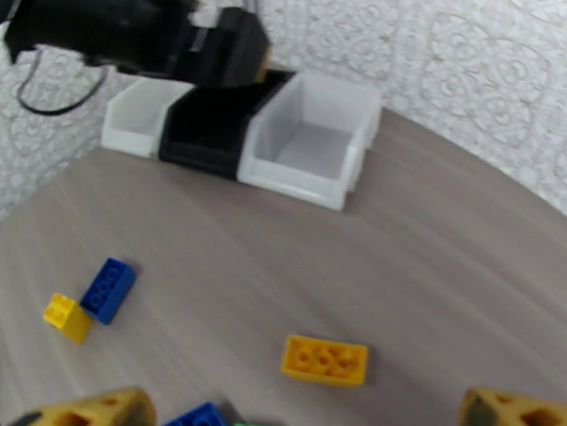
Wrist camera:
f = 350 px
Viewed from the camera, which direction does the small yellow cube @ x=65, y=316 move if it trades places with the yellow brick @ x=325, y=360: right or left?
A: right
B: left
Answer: A
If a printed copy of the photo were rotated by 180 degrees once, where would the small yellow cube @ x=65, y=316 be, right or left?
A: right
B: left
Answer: A
